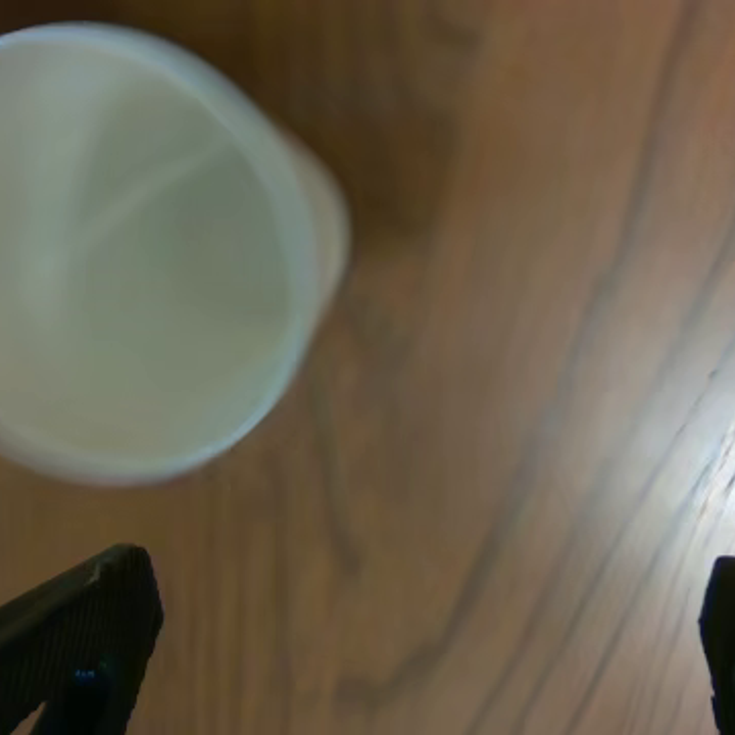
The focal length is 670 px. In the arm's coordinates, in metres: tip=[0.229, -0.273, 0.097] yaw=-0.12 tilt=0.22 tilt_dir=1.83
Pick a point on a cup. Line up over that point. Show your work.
Cup: at (107, 231)
Where the gripper would land: (451, 401)
Offset right in the picture ≈ -0.102 m
Offset up in the picture ≈ 0.049 m
Picture right, in the arm's axes = (cos(yaw), sin(yaw)) = (cos(-0.12), sin(-0.12)) = (0.993, -0.120)
Picture up, in the arm's axes = (-sin(yaw), cos(yaw)) = (0.120, 0.993)
Move = offset right · picture right + offset up · picture up = -0.102 · (0.993, -0.120) + 0.049 · (0.120, 0.993) = (-0.095, 0.061) m
New position = tip + move = (0.229, -0.273) + (-0.095, 0.061) = (0.134, -0.212) m
Length of the move = √((-0.095)² + 0.061²) = 0.113 m
Lined up already (within 0.02 m)? 0.113 ≥ 0.02, so no
